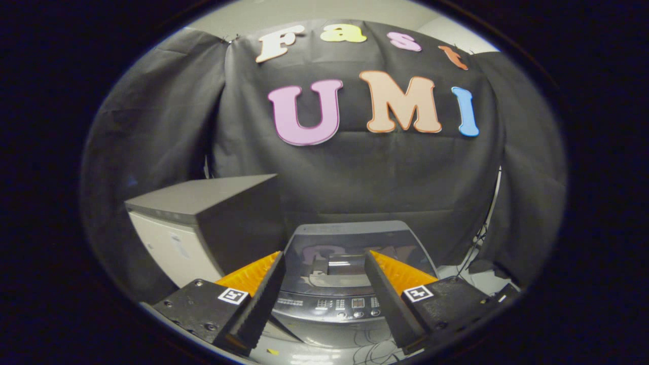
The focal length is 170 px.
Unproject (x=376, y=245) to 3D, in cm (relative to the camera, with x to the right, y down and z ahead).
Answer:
(13.8, 18.2, 43.5)

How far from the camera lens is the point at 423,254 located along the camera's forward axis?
338 mm

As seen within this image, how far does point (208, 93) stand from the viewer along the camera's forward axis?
0.48 metres

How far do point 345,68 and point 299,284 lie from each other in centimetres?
81.8

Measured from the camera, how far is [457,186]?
23.52 inches

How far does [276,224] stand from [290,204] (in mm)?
282

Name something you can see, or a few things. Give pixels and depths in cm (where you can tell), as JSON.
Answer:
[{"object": "grey-topped cabinet", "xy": [203, 223]}, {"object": "washing machine", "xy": [350, 284], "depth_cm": 29.1}]

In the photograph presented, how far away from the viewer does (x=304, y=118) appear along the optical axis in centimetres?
57.5

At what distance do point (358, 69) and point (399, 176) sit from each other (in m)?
0.53

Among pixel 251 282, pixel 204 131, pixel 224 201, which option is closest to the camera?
pixel 251 282

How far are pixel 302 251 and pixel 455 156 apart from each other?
743 mm

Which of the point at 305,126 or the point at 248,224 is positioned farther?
the point at 305,126

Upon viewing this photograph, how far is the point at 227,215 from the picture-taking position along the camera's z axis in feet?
0.69

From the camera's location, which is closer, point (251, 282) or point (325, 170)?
point (251, 282)

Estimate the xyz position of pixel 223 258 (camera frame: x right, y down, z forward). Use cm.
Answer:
(-14.8, 11.3, 18.1)

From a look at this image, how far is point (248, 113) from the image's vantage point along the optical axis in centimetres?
58.7

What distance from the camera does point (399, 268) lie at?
10.6 cm

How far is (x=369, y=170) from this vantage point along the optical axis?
618mm
